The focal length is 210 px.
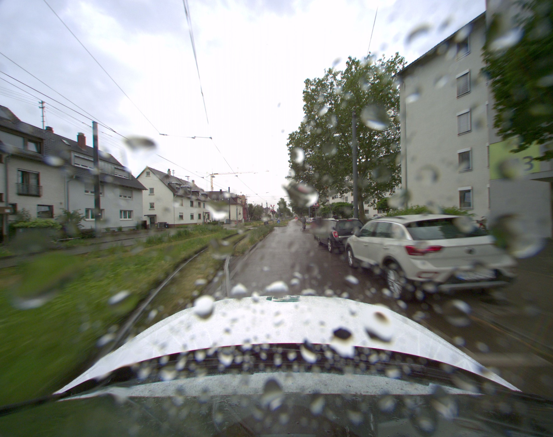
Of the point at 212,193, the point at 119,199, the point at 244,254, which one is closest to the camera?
the point at 244,254

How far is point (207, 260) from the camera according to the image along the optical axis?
762 cm

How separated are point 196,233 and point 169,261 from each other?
1370 cm

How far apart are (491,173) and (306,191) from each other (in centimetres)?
1692

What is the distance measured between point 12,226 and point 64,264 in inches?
555

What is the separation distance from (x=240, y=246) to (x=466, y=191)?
654 inches

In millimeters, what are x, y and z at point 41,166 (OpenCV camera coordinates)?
(-20724, -4298, 17926)

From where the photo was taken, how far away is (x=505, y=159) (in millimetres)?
11189

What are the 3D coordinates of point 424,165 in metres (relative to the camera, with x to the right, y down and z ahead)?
(11.86, -4.18, 17.02)

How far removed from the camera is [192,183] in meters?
55.9

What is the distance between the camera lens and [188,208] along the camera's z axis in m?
44.7

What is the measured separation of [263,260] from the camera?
7410 millimetres

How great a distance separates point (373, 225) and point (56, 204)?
88.3ft

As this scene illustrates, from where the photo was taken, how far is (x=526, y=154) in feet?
34.3

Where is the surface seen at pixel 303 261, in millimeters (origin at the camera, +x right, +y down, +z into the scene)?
(807, 1538, 7373)

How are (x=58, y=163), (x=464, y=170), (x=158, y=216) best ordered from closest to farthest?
(x=464, y=170)
(x=58, y=163)
(x=158, y=216)

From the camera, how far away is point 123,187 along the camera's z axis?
27011mm

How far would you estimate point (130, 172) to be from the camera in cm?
2903

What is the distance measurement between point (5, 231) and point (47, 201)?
3960mm

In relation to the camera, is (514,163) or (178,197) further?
(178,197)

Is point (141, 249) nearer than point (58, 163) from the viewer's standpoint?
Yes

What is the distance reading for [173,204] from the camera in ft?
127

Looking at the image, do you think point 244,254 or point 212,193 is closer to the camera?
point 244,254
